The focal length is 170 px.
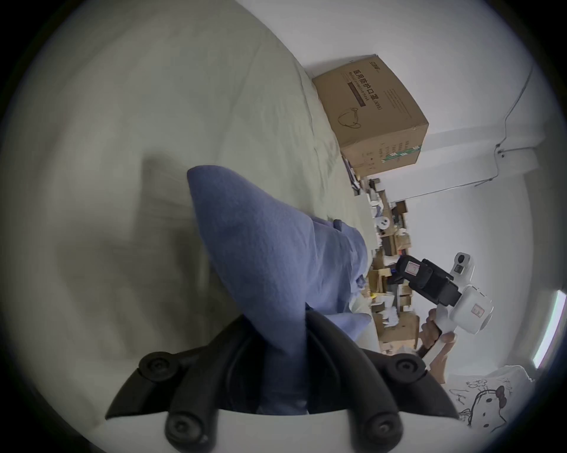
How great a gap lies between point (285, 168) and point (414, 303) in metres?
3.360

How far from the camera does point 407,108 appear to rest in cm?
54.0

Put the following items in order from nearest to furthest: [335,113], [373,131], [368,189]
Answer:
[373,131] → [335,113] → [368,189]

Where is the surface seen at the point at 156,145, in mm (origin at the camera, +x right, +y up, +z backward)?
(-83, 54, -81)

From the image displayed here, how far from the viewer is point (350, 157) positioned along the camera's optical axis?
84.7 cm

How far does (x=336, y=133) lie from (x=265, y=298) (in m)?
0.912

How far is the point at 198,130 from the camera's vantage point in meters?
0.111

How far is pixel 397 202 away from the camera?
259.1cm

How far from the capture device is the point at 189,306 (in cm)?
8.5

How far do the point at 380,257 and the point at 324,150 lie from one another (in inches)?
64.14

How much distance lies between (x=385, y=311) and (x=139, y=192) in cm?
298.7

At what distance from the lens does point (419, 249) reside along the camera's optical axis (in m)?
2.403

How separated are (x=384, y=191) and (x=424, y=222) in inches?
64.38

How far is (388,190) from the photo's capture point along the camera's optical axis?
260.2cm

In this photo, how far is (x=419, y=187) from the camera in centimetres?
234.3

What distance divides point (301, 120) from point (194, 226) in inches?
13.73

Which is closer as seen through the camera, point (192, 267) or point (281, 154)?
point (192, 267)

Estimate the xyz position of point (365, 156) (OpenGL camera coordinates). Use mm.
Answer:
(468, 407, -837)

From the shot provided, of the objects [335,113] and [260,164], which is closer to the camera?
[260,164]

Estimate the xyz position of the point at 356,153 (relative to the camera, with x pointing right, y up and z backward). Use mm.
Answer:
(399, 402, -806)

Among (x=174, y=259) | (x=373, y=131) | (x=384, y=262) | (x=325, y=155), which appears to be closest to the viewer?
(x=174, y=259)

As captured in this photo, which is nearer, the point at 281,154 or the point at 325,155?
the point at 281,154

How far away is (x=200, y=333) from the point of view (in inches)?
3.37
